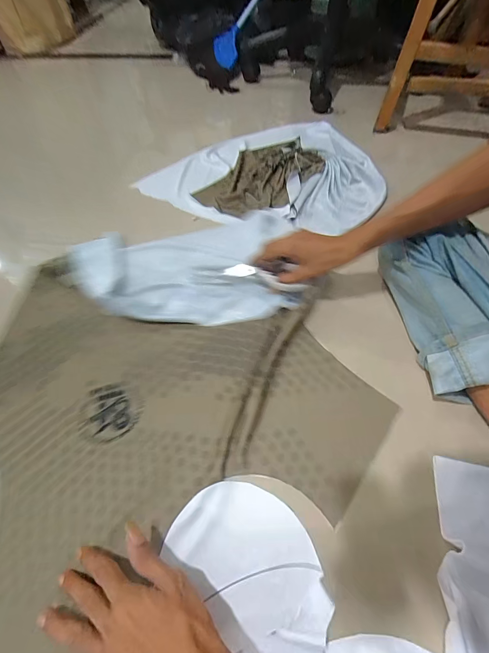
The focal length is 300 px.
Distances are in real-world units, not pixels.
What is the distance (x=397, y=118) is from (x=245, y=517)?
3.477ft

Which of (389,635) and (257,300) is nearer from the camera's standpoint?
(389,635)

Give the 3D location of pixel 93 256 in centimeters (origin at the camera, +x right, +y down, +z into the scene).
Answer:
(-28.4, -13.1, 56.6)

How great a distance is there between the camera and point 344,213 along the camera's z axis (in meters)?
0.637

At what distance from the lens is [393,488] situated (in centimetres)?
34.0

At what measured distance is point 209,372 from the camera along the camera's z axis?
1.409 ft

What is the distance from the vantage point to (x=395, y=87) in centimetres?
82.8

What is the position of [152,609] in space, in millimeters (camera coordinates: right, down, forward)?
(-73, 225, 240)

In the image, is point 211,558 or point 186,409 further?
point 186,409

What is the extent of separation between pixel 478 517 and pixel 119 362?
47.3 centimetres

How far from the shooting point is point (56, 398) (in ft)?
1.377

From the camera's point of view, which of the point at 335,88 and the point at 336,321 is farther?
the point at 335,88

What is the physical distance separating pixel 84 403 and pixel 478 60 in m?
1.451

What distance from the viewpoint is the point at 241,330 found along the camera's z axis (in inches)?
18.44

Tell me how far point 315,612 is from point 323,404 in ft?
0.667

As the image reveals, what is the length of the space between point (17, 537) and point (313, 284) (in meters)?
0.480

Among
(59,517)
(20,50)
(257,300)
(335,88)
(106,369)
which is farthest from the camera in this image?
(20,50)

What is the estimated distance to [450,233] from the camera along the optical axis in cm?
41.0

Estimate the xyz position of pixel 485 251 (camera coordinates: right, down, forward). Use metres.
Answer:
(0.321, -0.100, 0.401)

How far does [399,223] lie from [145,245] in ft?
1.415

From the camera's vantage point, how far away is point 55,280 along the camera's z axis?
1.786 feet

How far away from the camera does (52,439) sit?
387mm

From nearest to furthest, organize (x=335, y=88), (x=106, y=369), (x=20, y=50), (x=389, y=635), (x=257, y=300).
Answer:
(x=389, y=635) < (x=106, y=369) < (x=257, y=300) < (x=335, y=88) < (x=20, y=50)
